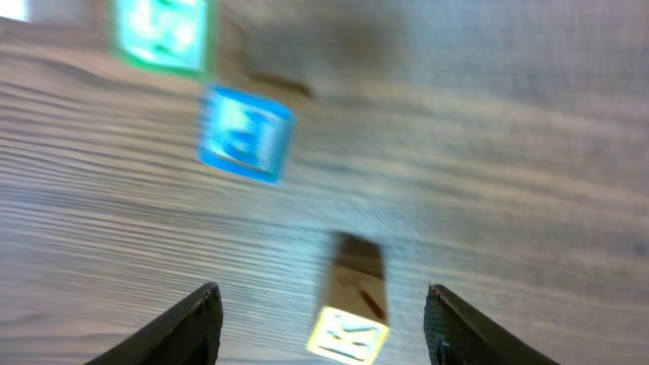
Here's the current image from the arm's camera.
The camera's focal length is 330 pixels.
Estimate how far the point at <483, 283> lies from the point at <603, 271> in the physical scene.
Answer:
About 5.3 cm, straight-line.
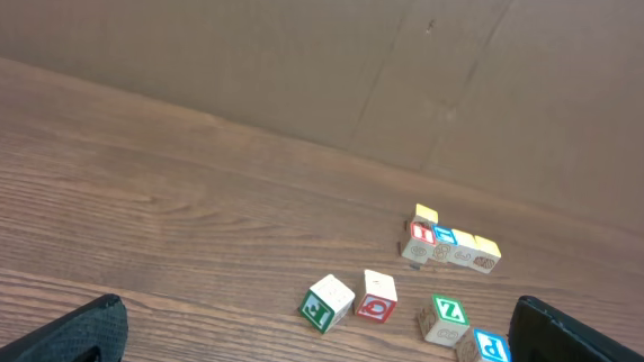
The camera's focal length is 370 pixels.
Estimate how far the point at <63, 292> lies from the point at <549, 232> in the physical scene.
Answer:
About 69.9 cm, straight-line.
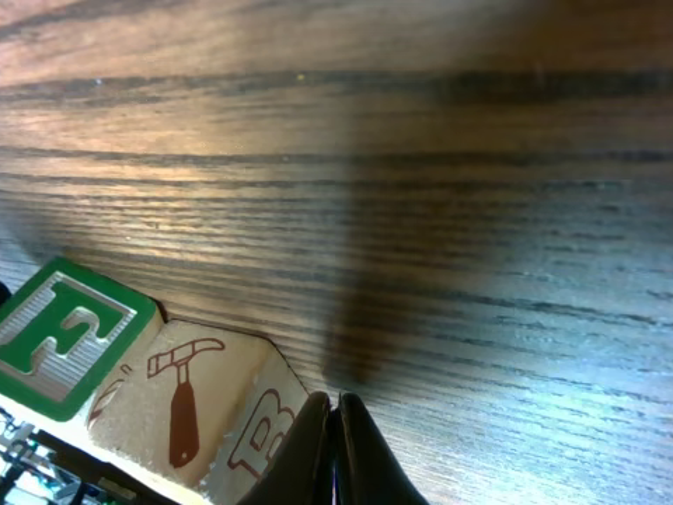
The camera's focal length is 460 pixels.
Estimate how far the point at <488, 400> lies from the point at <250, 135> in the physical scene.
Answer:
About 5.7 cm, straight-line.
